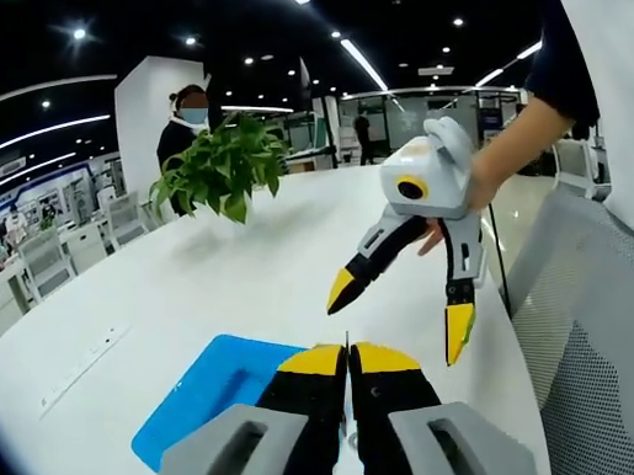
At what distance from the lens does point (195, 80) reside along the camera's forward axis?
2930 millimetres

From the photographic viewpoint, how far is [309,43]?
11.037 ft

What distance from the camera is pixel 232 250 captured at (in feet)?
2.08

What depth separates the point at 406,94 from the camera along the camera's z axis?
4.72m

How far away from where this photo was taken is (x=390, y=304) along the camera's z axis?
0.34 metres

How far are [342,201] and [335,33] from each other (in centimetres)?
378.7

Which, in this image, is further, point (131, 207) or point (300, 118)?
point (300, 118)

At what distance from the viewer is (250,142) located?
612 mm

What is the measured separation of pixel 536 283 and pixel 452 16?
14.625 ft

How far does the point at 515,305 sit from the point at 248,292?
0.42 m

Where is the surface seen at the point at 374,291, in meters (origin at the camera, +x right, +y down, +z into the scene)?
(0.084, 0.080, 0.373)

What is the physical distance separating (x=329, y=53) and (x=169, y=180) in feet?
14.64

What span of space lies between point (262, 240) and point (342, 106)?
5.29 meters

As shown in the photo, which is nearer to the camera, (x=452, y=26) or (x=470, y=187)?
(x=470, y=187)

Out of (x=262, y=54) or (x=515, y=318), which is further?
(x=262, y=54)

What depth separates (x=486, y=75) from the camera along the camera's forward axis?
13.439ft

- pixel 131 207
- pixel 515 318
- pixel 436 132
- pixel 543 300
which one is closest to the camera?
pixel 436 132

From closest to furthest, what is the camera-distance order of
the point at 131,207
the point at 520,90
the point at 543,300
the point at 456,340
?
the point at 456,340
the point at 543,300
the point at 131,207
the point at 520,90

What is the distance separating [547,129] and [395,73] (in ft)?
18.74

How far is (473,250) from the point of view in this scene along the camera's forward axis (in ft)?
0.62

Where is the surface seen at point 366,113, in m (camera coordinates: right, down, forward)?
(1.003, -2.640, 5.032)

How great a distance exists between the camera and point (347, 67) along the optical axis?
4315 mm

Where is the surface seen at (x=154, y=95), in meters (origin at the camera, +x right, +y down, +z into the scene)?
(-2.086, -1.708, 2.412)
